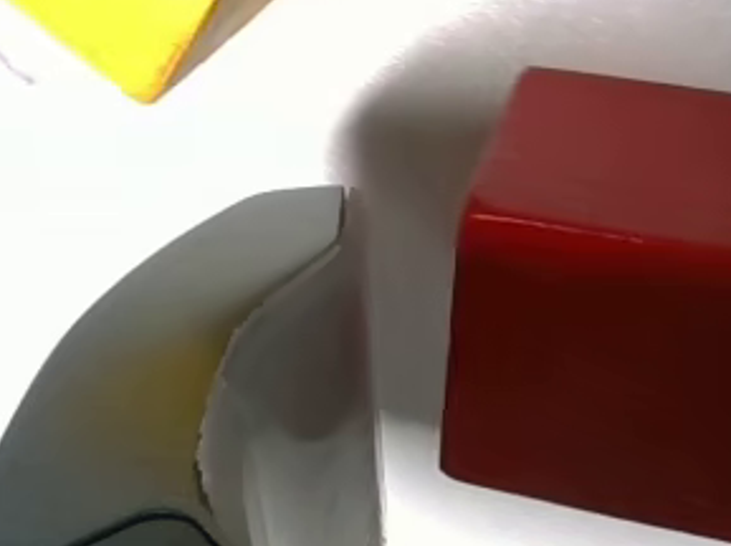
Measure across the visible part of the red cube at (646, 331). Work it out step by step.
Actual size ≈ 5.4 cm
Endpoints: (608, 514), (696, 91)
Size in the image = sqrt((696 - 608)^2 + (514 - 91)^2) = 432 px
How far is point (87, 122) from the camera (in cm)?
16.1
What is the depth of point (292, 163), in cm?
15.3
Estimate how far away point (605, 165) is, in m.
0.109
